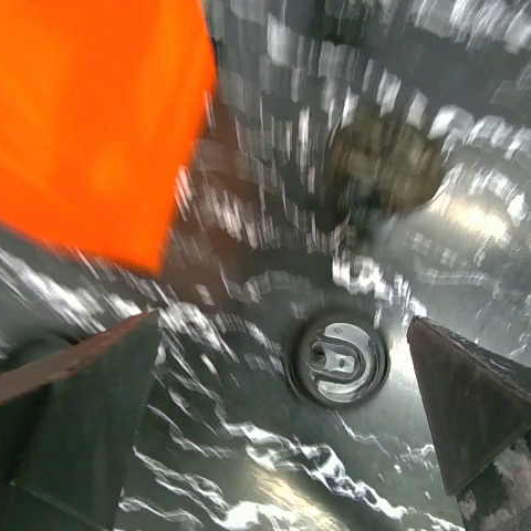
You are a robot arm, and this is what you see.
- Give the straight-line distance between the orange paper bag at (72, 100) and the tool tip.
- It's 16.2 centimetres.
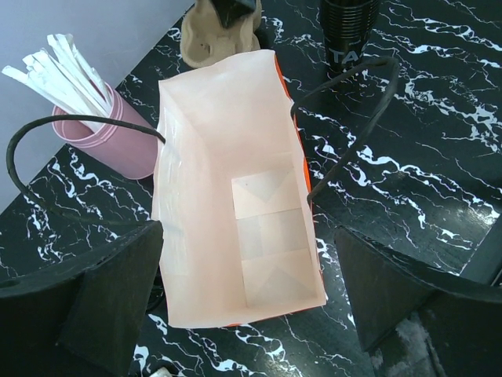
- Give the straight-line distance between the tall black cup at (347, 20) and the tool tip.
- It's 40.9 centimetres.
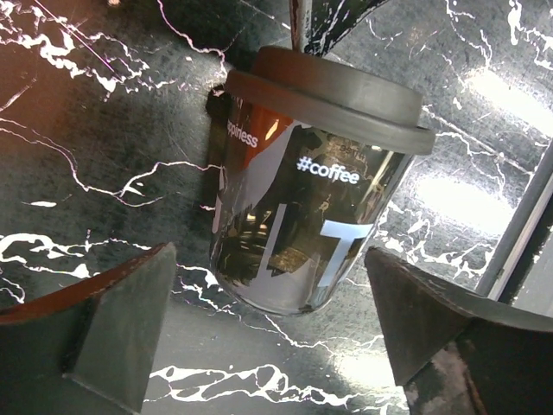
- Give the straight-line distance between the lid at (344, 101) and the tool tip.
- It's 7.2 centimetres.
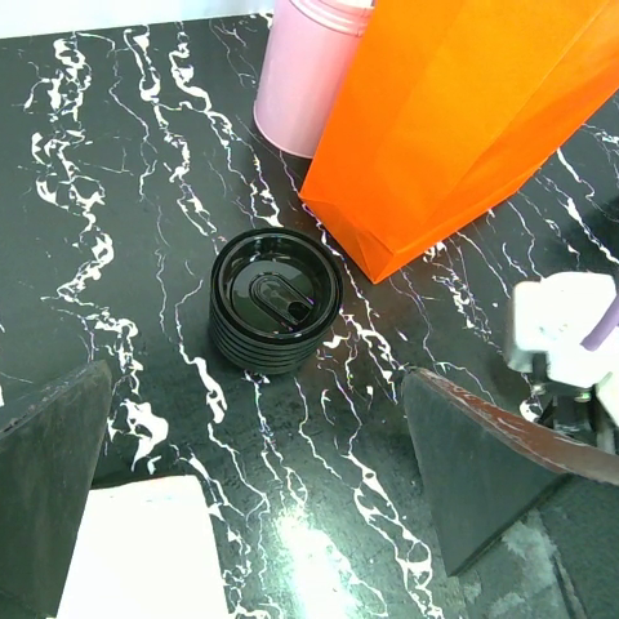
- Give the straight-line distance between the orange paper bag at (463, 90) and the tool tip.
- It's 22.5 centimetres.
